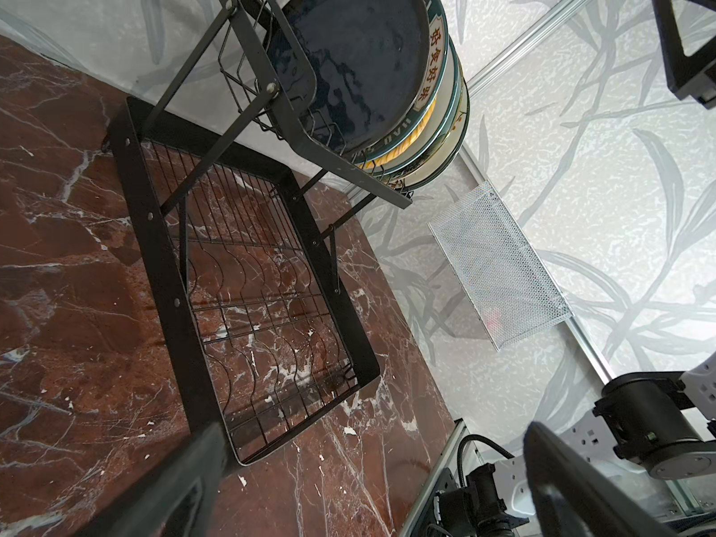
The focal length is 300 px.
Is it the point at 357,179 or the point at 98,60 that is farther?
the point at 98,60

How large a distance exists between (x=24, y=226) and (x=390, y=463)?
54.8cm

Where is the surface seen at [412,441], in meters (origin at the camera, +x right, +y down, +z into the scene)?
(0.110, 0.322, 0.593)

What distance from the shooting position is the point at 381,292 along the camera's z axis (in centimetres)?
82.7

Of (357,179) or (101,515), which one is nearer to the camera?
(101,515)

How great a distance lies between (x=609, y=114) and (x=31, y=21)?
1.042 m

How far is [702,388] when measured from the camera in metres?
0.321

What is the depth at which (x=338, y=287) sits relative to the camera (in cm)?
54.1

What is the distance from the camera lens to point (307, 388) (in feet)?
1.491

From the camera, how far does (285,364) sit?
44.4 centimetres

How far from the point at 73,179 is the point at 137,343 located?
188 mm

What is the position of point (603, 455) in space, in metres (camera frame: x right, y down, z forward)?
(0.308, 0.220, 0.360)

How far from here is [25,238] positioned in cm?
28.7

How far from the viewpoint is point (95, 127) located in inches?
15.62

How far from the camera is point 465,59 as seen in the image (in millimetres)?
750

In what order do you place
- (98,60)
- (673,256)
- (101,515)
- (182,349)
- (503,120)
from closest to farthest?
(101,515), (182,349), (98,60), (673,256), (503,120)

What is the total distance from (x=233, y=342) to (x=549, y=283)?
0.688m
